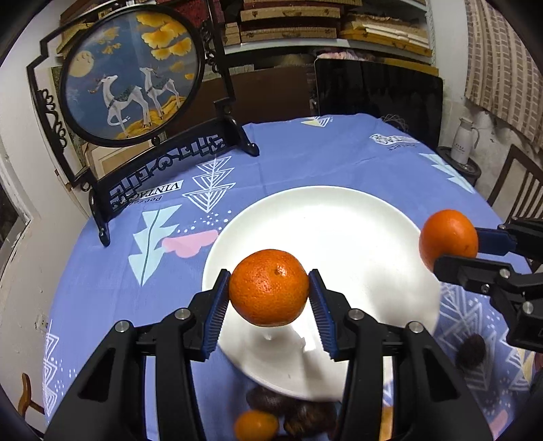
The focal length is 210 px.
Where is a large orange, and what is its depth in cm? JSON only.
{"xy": [268, 288], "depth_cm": 9.8}
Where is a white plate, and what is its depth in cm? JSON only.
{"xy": [360, 242], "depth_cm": 24.2}
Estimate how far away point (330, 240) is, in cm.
25.1
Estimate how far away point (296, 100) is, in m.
1.006
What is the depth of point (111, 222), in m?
0.358
